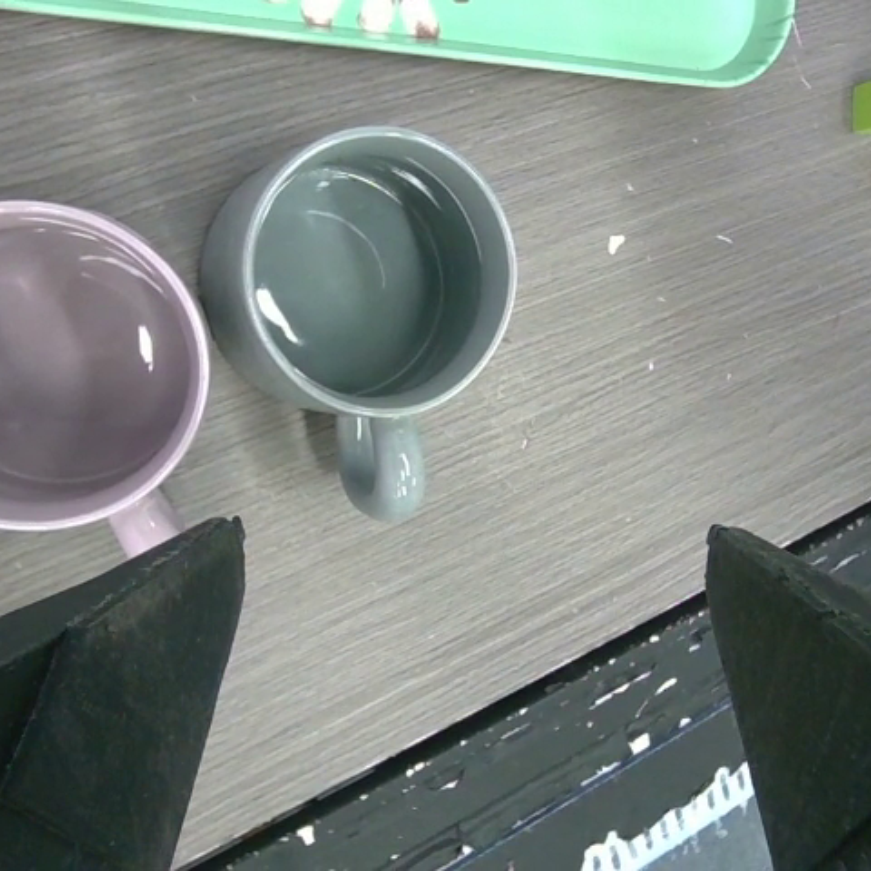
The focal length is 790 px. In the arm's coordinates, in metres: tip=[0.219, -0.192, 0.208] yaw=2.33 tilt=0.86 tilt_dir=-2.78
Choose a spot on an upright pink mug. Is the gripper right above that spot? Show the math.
Upright pink mug: at (22, 363)
Spot straight below the gripper: (288, 440)
Error right in the image ≈ -0.095 m
Error up in the image ≈ 0.032 m
Image right, in the arm's axes = (cos(yaw), sin(yaw)) = (cos(2.33), sin(2.33)) = (-0.688, 0.725)
Image up, in the arm's axes = (-sin(yaw), cos(yaw)) = (-0.725, -0.688)
Move = error right × image right + error up × image up = -0.095 × (-0.688, 0.725) + 0.032 × (-0.725, -0.688) = (0.042, -0.091) m
Goal = tip + move = (0.219, -0.192) + (0.042, -0.091) = (0.261, -0.283) m
Distance to move = √(0.042² + (-0.091)²) = 0.100 m
Lined up (within 0.02 m)? 0.100 ≥ 0.02, so no
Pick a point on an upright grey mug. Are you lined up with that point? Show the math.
Upright grey mug: at (362, 273)
Spot straight below the gripper: (288, 440)
Error right in the image ≈ 0.031 m
Error up in the image ≈ 0.069 m
Image right, in the arm's axes = (cos(yaw), sin(yaw)) = (cos(2.33), sin(2.33)) = (-0.688, 0.725)
Image up, in the arm's axes = (-sin(yaw), cos(yaw)) = (-0.725, -0.688)
Move = error right × image right + error up × image up = 0.031 × (-0.688, 0.725) + 0.069 × (-0.725, -0.688) = (-0.071, -0.025) m
Goal = tip + move = (0.219, -0.192) + (-0.071, -0.025) = (0.148, -0.217) m
Distance to move = √((-0.071)² + (-0.025)²) = 0.075 m
Lined up (within 0.02 m)? 0.075 ≥ 0.02, so no
